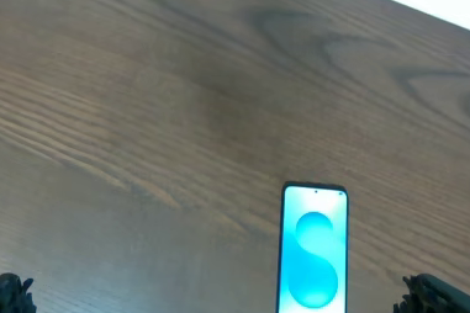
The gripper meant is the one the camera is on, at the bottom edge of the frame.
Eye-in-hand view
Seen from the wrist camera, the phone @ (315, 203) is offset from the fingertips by one hundred fourteen millimetres to the right.
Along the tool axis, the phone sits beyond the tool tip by three hundred seven millimetres.
